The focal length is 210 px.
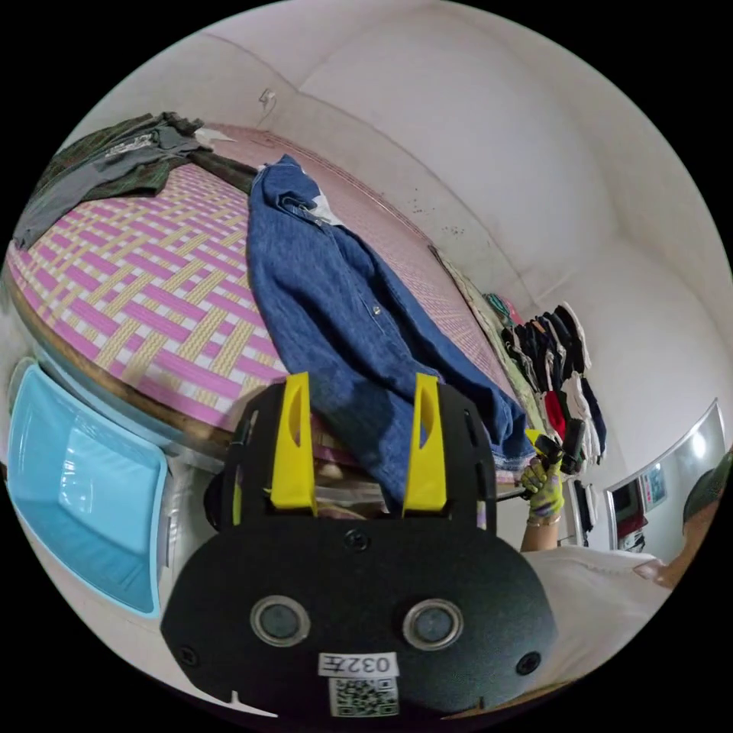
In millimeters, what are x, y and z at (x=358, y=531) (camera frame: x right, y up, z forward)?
(-3, -41, 48)

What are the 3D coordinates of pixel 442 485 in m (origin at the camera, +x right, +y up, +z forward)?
(0.025, -0.038, 0.067)

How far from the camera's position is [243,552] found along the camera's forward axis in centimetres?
4.0

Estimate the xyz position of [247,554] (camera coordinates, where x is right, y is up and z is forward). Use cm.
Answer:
(-3.2, -4.7, 3.9)

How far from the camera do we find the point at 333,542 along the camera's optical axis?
0.045 m

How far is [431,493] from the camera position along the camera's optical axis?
0.065 metres

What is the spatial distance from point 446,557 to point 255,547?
5.0 centimetres

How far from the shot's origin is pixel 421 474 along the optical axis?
0.071m

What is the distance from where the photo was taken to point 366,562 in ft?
0.135

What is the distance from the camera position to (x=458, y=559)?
4.1 cm

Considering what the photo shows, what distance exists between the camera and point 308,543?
0.045 metres

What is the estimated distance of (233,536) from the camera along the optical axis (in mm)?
43

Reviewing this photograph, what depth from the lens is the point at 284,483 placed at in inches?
2.58
